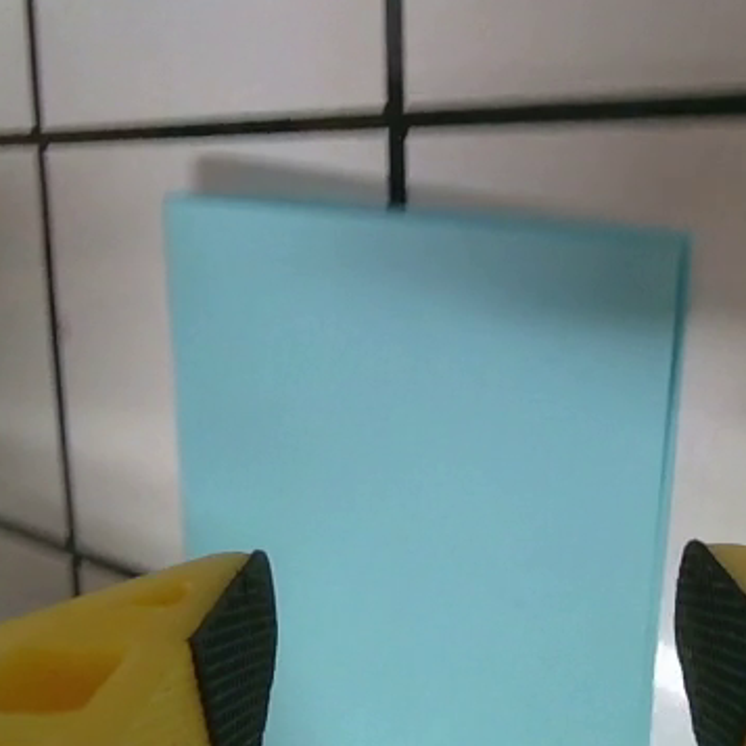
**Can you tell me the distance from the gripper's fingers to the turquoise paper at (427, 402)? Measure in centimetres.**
Roughly 5 cm.

